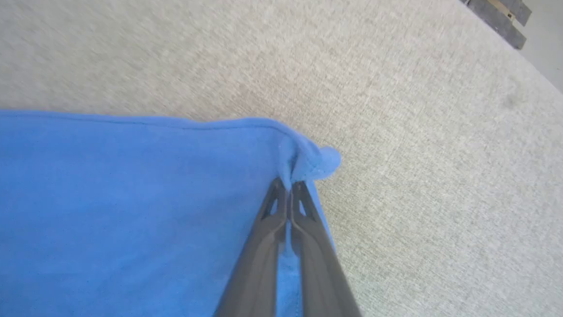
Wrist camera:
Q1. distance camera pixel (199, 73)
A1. 12.9 centimetres.

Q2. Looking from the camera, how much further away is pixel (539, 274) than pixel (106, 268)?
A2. 4.3 centimetres.

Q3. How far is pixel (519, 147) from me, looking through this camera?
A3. 16.0 centimetres.

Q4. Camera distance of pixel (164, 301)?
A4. 11.6 centimetres.

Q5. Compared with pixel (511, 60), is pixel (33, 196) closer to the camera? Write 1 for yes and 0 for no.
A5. 1

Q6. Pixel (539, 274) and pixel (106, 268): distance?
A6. 27.4 centimetres.

